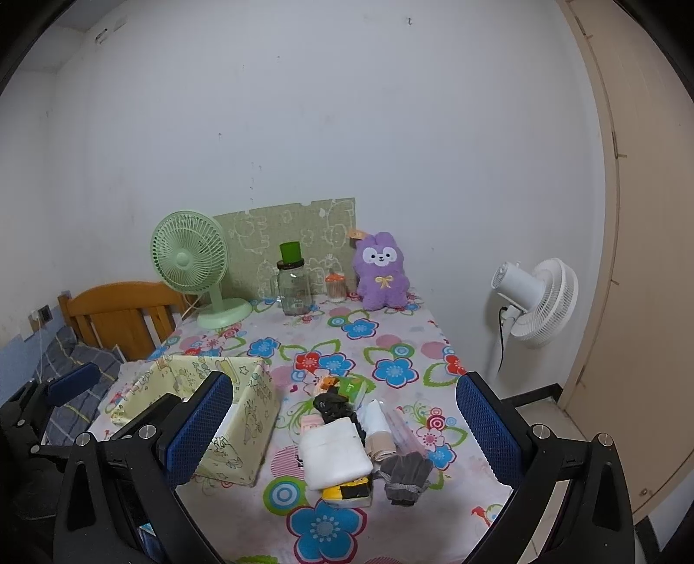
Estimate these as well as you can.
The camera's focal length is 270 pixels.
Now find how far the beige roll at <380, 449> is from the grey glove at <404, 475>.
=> 0.043 metres
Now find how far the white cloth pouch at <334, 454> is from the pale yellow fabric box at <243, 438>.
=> 0.103 metres
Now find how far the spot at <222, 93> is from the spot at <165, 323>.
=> 0.828 metres
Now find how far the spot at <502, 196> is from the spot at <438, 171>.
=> 0.241 metres
